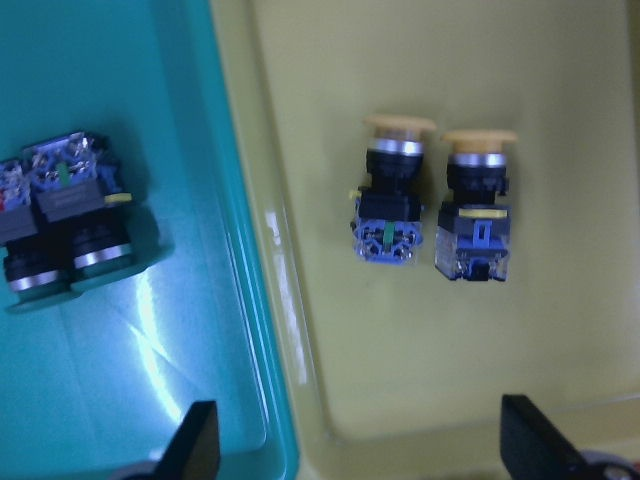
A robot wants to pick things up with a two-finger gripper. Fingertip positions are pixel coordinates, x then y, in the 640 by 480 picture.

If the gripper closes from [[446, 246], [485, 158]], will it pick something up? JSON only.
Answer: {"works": false, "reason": "too_narrow"}

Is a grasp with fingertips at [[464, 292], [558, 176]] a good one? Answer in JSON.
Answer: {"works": false, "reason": "slips"}

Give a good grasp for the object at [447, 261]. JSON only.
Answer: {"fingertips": [[418, 201], [512, 205]]}

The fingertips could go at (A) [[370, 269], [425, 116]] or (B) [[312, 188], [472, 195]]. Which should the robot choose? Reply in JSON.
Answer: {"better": "A", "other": "blocked"}

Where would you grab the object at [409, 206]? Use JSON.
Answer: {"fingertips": [[357, 266], [413, 110]]}

